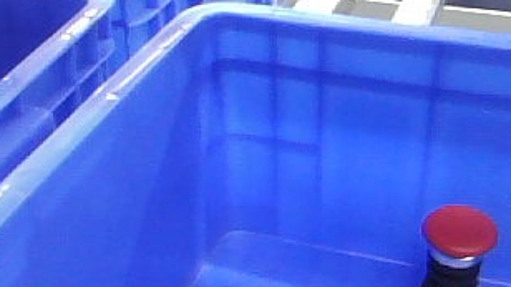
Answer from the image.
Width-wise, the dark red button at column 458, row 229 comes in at 4 cm.
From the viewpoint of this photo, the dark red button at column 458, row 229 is 42 cm away.
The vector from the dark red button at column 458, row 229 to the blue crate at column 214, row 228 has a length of 16 cm.
